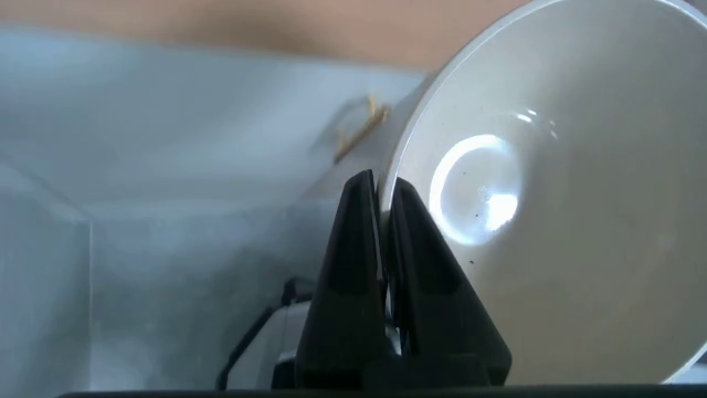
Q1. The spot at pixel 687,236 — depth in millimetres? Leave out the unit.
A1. 146

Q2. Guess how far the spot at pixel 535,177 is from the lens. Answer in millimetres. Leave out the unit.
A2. 174

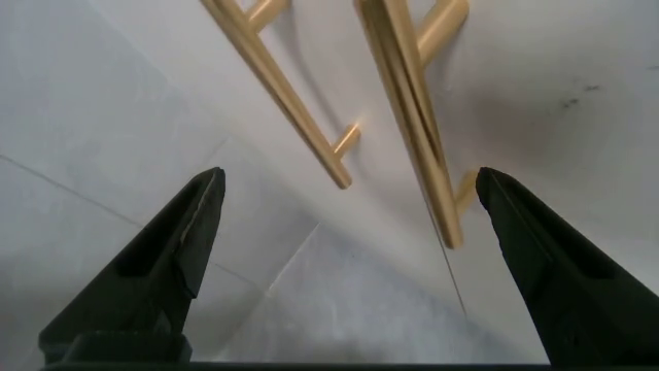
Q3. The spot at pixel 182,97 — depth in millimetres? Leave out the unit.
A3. 538

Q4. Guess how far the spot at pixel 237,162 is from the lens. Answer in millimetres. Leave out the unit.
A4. 656

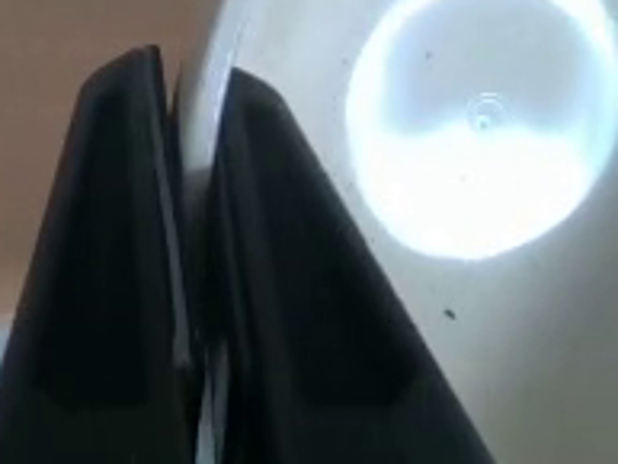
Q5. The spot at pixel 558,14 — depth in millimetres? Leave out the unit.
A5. 180

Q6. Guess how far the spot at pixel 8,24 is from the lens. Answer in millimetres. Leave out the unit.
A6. 190

